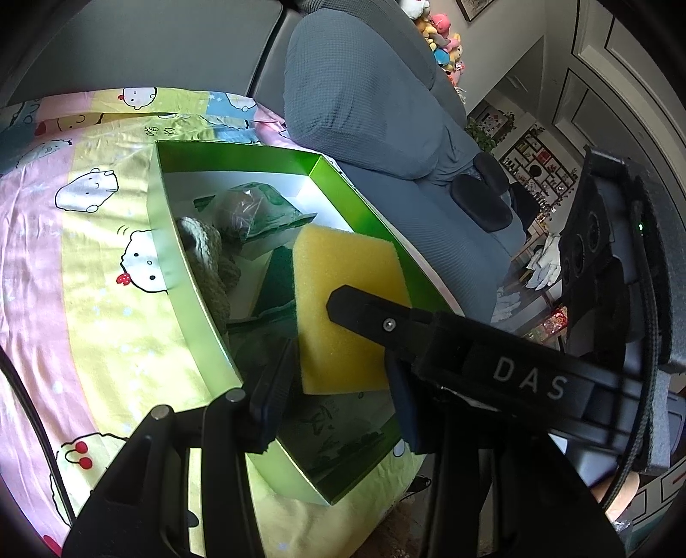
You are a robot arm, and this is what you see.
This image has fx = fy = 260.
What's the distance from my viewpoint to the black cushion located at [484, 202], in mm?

1205 mm

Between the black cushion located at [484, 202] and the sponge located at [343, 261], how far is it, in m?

1.362 m

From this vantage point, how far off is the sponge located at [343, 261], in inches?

5.4 in

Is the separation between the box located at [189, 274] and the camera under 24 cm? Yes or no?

Yes

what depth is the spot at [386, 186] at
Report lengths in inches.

25.6 in

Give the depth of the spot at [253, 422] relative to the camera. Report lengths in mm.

67 mm

